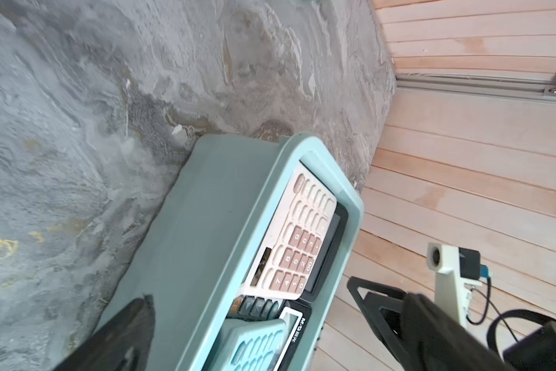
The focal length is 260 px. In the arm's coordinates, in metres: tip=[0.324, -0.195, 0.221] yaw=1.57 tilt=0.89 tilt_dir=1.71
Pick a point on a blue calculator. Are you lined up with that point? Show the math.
Blue calculator: at (241, 358)
Going straight down, the gripper lands at: (84, 163)
Error right in the image ≈ 0.040 m
Error up in the image ≈ -0.142 m
Image right, in the arm's axes = (cos(yaw), sin(yaw)) = (cos(1.57), sin(1.57)) = (0.001, 1.000)
Image up, in the arm's axes = (-sin(yaw), cos(yaw)) = (-1.000, 0.001)
Move = error right * image right + error up * image up = 0.040 * (0.001, 1.000) + (-0.142) * (-1.000, 0.001) = (0.142, 0.040) m
Goal = tip + move = (0.324, -0.195) + (0.142, 0.040) = (0.466, -0.155) m
Length of the move = sqrt(0.142^2 + 0.040^2) = 0.148 m
Lined up (within 0.02 m)? 0.148 >= 0.02, so no
